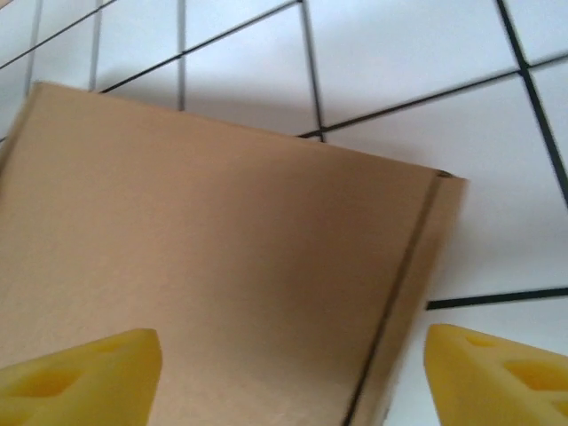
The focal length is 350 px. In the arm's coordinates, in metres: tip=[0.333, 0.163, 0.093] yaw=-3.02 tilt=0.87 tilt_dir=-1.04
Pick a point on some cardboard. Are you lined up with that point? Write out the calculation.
Cardboard: at (277, 256)
Going straight down, the gripper lands at: (343, 341)
Gap right in the image ≈ -0.027 m
Gap up in the image ≈ 0.036 m
Image right, in the arm's axes = (cos(yaw), sin(yaw)) = (cos(-3.02), sin(-3.02)) = (-0.993, -0.121)
Image up, in the arm's axes = (-sin(yaw), cos(yaw)) = (0.121, -0.993)
Move = gap right × image right + gap up × image up = -0.027 × (-0.993, -0.121) + 0.036 × (0.121, -0.993) = (0.031, -0.032) m
Goal = tip + move = (0.333, 0.163) + (0.031, -0.032) = (0.364, 0.131) m
Length of the move = √(0.031² + (-0.032)²) = 0.045 m
Lined up (within 0.02 m)? 0.045 ≥ 0.02, so no
